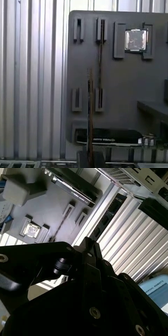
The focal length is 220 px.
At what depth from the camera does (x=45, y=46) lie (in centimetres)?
36.0

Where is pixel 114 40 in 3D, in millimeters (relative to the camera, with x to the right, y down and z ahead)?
(47, -68, 352)

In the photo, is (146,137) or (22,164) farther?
(22,164)

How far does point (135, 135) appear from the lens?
0.307 meters

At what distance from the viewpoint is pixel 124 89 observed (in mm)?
367

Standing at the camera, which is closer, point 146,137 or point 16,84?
point 146,137

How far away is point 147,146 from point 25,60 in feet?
0.740

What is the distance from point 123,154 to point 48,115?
5.72 inches

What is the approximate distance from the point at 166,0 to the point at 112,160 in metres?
0.280

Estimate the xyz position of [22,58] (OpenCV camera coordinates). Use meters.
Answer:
(-0.100, -0.041, 0.359)

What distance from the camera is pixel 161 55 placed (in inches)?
14.47

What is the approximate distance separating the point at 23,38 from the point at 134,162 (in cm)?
28.0

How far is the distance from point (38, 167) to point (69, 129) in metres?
0.075

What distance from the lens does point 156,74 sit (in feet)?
1.211

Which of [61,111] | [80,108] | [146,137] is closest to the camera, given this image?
[146,137]

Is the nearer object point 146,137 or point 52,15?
point 146,137

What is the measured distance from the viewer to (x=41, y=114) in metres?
0.366

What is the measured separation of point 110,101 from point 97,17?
0.135m

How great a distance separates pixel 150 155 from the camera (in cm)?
38.7

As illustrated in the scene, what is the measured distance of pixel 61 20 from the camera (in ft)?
1.180

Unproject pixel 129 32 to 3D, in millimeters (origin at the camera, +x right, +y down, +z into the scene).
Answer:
(71, -81, 356)

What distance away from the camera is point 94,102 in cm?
35.4

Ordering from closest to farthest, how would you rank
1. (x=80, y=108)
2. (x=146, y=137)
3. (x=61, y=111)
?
(x=146, y=137), (x=80, y=108), (x=61, y=111)
